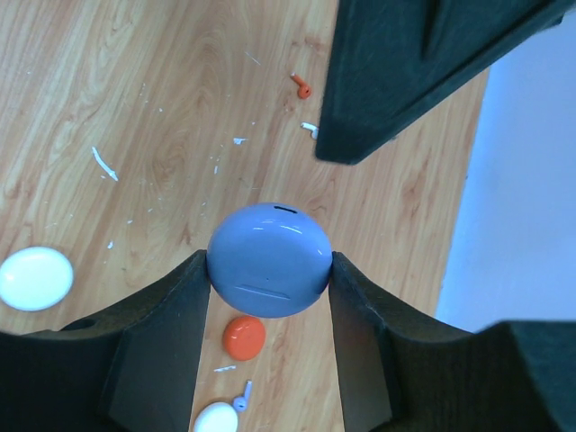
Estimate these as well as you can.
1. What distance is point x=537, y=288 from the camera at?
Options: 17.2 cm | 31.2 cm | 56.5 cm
56.5 cm
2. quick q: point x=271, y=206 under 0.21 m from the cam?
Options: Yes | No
Yes
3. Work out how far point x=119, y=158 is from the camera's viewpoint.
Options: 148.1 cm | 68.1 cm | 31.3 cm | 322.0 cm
31.3 cm
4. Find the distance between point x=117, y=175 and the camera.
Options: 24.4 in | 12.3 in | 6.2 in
12.3 in
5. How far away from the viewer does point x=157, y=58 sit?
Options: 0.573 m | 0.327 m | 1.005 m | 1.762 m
0.327 m
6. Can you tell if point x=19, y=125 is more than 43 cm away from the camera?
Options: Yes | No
No
